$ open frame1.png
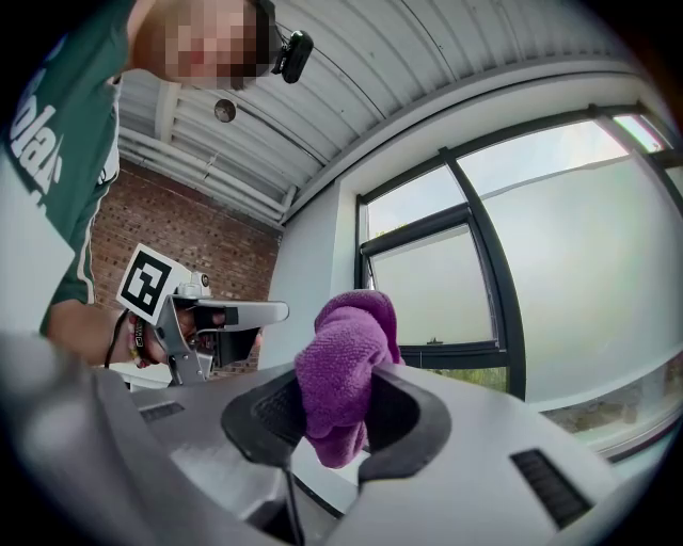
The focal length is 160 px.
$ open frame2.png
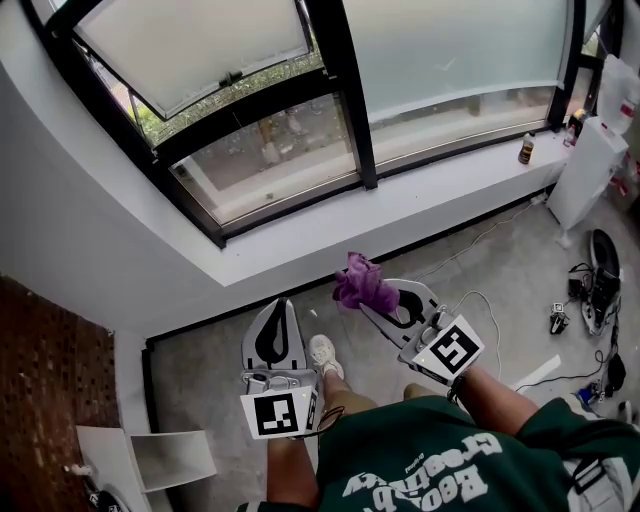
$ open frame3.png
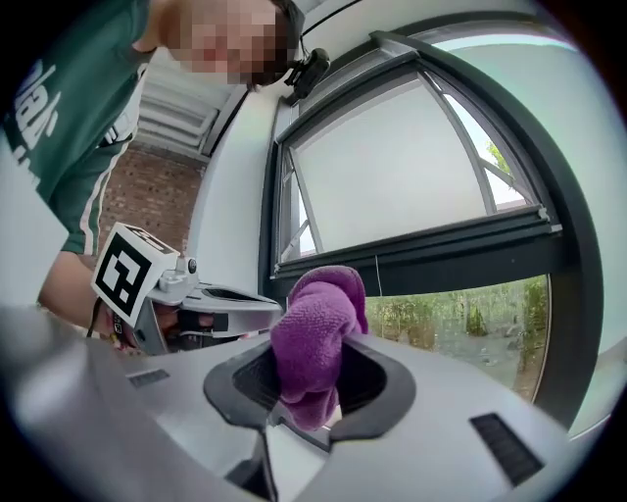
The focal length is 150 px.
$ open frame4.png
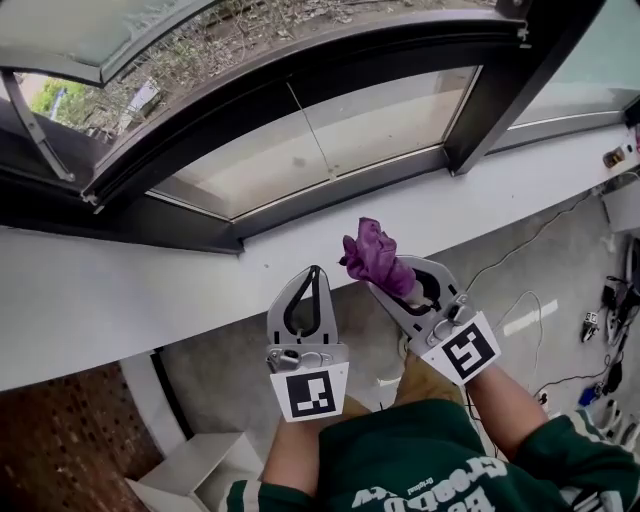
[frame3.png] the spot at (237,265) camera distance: 0.5 m.
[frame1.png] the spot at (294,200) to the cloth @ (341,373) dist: 2.2 m.
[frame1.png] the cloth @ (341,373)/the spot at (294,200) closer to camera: The cloth @ (341,373).
